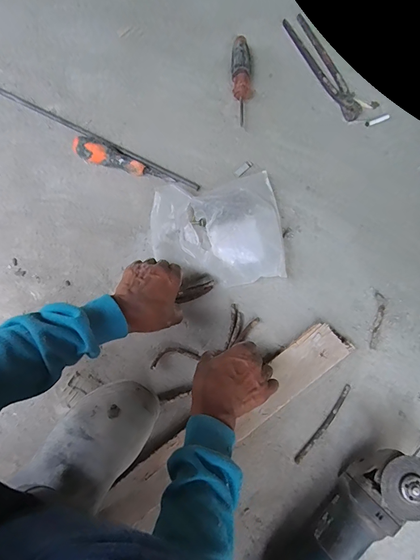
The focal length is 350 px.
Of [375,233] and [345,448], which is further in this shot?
[375,233]

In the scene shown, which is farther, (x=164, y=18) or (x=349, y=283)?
(x=164, y=18)

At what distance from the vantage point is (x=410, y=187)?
562 millimetres

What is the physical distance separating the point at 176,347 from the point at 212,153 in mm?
316

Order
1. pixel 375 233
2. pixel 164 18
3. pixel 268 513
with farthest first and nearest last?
1. pixel 164 18
2. pixel 375 233
3. pixel 268 513

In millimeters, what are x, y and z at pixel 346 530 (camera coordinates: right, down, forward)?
(163, 300, 420)

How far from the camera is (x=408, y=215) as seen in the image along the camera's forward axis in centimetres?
55.5

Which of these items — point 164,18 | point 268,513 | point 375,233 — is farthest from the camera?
point 164,18

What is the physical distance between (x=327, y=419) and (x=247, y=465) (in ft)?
0.422

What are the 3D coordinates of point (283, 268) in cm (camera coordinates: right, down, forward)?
(10.8, -1.7, 52.1)

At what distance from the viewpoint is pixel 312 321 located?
1.730 ft

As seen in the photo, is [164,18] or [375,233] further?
[164,18]

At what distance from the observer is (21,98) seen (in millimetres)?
587

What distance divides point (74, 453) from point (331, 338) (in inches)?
14.80

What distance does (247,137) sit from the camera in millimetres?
582

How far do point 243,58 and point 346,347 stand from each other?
1.583ft

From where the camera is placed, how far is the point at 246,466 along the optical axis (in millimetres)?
484

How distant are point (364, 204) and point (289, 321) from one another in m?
0.226

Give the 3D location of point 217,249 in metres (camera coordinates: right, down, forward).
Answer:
(0.011, -0.047, 0.542)

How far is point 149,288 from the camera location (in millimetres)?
441

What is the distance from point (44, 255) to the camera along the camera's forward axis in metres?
0.541

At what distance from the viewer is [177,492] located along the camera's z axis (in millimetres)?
314

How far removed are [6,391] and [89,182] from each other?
0.351 metres
